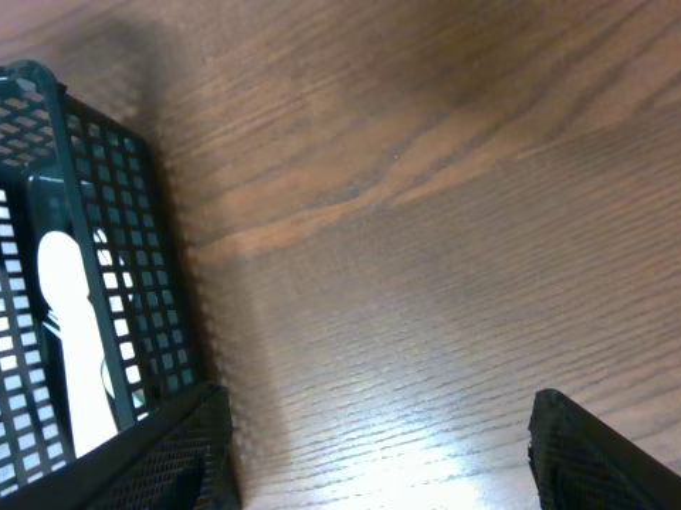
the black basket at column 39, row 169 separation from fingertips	33.0 cm
